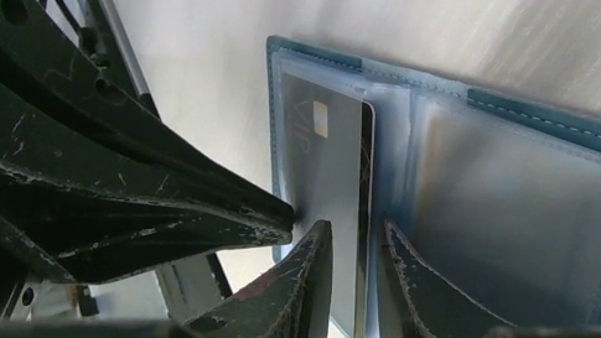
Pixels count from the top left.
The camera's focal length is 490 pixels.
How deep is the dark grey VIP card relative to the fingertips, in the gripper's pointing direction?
Close to 30 mm.
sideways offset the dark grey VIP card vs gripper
That's 8 mm to the left.
